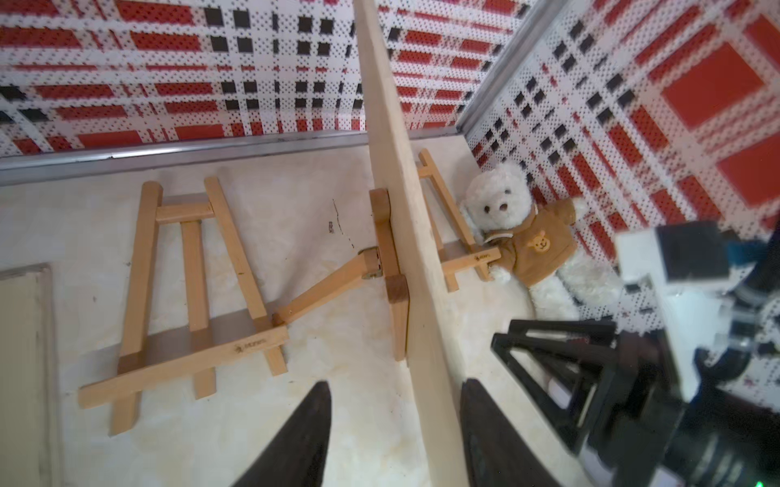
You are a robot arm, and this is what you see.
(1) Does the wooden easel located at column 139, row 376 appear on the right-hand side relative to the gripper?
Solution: No
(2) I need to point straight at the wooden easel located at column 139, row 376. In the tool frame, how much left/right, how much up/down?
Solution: 10.3 inches to the left / 6.1 inches down
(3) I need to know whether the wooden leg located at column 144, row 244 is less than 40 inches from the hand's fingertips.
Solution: Yes
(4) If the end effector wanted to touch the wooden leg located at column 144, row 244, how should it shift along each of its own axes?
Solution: 12.3 inches to the left / 2.8 inches down / 9.5 inches forward
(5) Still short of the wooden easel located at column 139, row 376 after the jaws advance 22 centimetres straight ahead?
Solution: No
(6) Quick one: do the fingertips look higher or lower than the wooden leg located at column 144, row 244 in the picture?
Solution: Lower
